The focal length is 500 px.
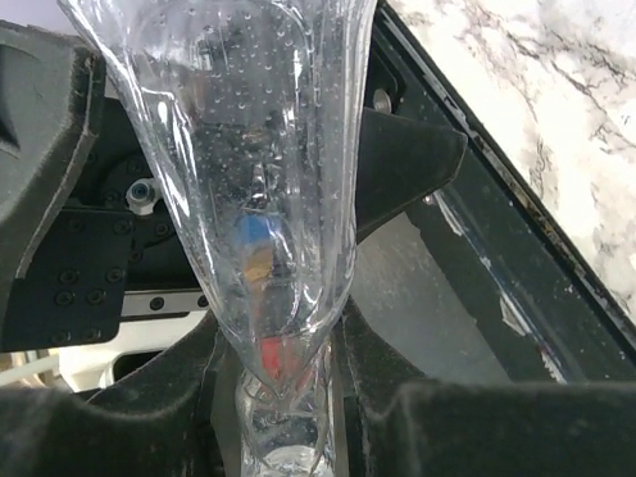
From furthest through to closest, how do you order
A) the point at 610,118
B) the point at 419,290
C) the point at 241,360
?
the point at 419,290 → the point at 610,118 → the point at 241,360

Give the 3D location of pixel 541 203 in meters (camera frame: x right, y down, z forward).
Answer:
(0.158, -0.025, 0.353)

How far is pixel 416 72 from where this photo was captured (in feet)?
1.426

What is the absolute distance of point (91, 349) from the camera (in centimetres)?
19.7

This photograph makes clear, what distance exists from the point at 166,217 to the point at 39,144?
0.336 ft

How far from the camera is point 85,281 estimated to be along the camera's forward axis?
0.170 meters

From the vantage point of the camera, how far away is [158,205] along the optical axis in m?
0.188

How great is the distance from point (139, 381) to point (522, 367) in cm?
40.4

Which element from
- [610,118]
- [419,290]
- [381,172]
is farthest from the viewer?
[419,290]

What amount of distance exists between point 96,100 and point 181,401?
1.98 inches

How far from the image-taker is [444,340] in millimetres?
522

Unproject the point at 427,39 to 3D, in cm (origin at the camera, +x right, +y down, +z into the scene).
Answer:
(9.0, -16.3, 40.7)

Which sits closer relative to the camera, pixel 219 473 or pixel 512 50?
pixel 219 473

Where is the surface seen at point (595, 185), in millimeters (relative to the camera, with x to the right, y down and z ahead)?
(172, -33, 308)

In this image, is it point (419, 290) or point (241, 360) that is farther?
point (419, 290)

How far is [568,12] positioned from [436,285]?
0.283 metres

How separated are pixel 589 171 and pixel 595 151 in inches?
0.52

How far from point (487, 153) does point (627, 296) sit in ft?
0.463

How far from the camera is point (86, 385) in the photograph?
20.3cm

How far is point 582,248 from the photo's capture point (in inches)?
13.06

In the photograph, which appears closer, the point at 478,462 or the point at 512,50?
the point at 478,462

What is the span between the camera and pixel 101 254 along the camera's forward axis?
0.171 m

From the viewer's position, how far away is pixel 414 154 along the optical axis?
146mm
